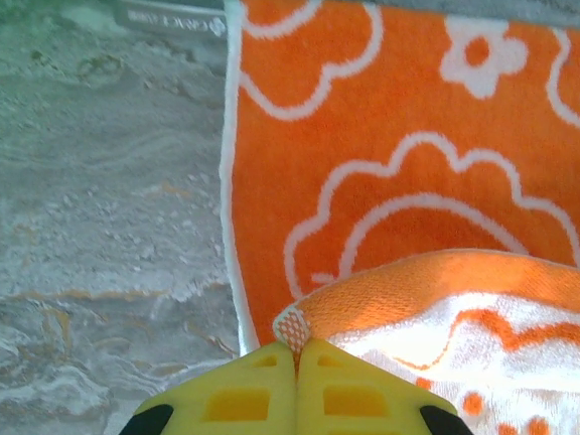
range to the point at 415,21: 0.20 meters
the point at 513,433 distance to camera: 0.20 meters
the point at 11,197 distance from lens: 0.18 meters
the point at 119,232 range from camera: 0.19 meters
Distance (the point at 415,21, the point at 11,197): 0.22 meters
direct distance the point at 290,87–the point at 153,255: 0.10 meters
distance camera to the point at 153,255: 0.19 meters
